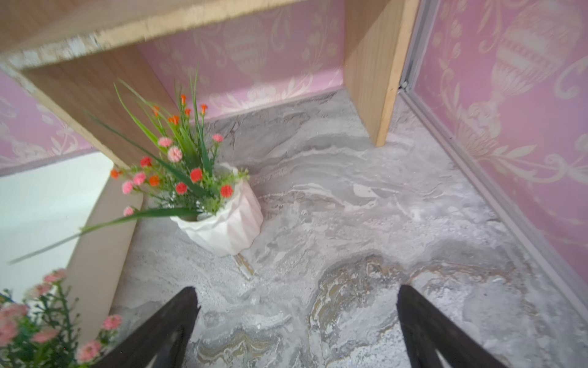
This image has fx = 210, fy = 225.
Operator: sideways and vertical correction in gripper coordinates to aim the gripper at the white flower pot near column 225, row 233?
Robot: Left by 7.8 centimetres and down by 6.3 centimetres
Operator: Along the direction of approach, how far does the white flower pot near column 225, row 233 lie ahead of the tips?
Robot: About 11.7 centimetres
